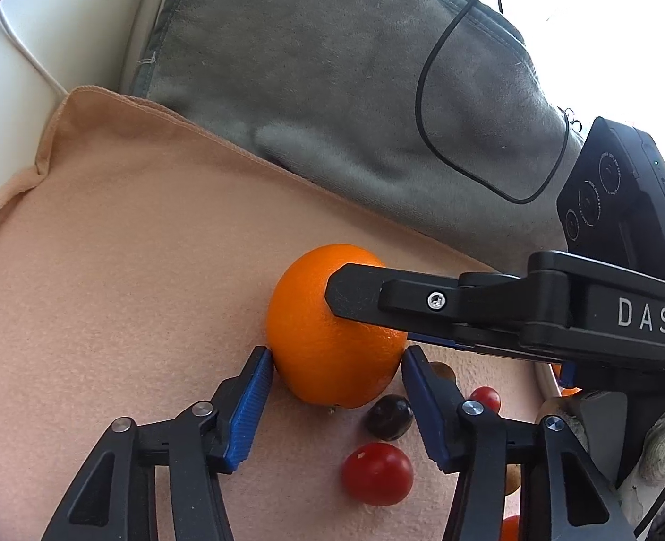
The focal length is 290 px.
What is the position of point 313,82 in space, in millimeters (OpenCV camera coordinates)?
(-14, -132, 173)

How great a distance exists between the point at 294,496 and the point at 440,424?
7.6 cm

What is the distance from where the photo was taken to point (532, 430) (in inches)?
2.39

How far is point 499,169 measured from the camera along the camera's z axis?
20.3 cm

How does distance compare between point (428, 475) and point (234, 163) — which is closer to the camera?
point (428, 475)

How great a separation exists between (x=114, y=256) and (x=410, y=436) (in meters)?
0.188

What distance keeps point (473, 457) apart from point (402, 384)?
11.3 cm

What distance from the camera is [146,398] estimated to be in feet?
0.300

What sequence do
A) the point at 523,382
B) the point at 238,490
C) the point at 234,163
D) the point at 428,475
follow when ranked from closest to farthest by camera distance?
1. the point at 238,490
2. the point at 428,475
3. the point at 234,163
4. the point at 523,382

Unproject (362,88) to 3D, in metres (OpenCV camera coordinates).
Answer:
(0.020, -0.125, 0.170)

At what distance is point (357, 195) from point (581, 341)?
19.7cm

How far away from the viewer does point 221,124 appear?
18.8 cm

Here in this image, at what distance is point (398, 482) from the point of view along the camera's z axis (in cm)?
9.9

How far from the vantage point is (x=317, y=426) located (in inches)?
4.83

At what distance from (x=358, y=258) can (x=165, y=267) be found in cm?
9.7

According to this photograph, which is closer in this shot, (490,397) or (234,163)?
(490,397)

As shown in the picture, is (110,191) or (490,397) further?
(490,397)

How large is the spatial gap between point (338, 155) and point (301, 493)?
21.5 cm

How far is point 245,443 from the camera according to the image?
7.3cm

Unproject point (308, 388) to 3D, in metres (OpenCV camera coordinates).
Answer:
(-0.010, 0.046, 0.107)

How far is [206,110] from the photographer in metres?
0.180

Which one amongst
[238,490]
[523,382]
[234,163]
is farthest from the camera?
[523,382]

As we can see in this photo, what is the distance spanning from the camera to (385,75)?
0.160 m
